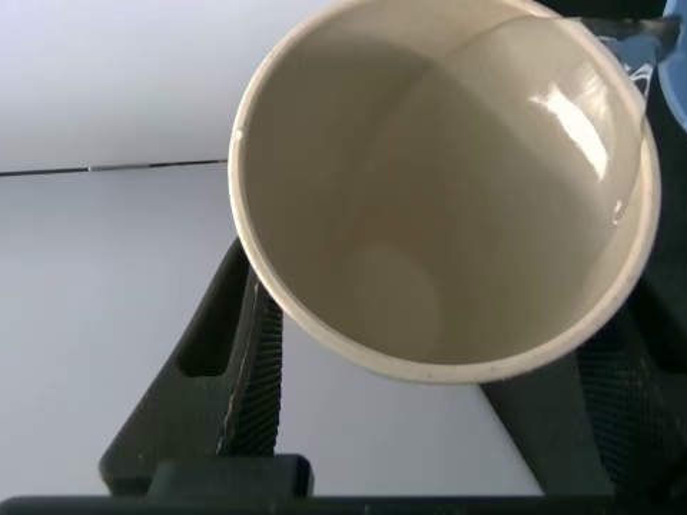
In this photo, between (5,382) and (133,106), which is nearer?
(5,382)

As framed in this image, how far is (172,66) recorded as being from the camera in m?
0.36

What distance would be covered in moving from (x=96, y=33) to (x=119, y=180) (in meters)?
0.13

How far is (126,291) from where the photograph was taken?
35.9 cm

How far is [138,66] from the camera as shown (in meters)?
0.35

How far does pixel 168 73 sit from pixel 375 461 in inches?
12.90

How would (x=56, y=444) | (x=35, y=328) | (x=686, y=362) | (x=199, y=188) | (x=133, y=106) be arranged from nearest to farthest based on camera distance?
(x=686, y=362) → (x=56, y=444) → (x=35, y=328) → (x=133, y=106) → (x=199, y=188)

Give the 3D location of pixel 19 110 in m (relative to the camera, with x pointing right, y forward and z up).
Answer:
(-0.231, 0.347, 0.105)

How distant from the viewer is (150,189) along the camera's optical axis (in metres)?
0.42

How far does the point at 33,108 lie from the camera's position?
0.35 m

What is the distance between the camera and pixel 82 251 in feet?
1.21

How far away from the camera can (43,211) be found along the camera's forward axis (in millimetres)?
380

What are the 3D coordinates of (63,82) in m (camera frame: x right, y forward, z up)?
(-0.197, 0.340, 0.124)

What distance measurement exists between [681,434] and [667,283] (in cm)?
20.8

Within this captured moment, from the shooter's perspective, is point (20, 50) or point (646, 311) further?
point (20, 50)

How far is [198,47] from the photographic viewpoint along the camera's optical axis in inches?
13.91

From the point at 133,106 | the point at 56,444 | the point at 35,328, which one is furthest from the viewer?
the point at 133,106

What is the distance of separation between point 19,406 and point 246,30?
297mm

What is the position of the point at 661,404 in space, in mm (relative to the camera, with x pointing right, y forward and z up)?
(50, 68, -23)

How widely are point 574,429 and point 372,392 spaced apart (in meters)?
0.14

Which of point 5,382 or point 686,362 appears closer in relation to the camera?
point 686,362

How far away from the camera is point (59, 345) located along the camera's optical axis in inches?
12.78

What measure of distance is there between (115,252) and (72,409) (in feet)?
0.41
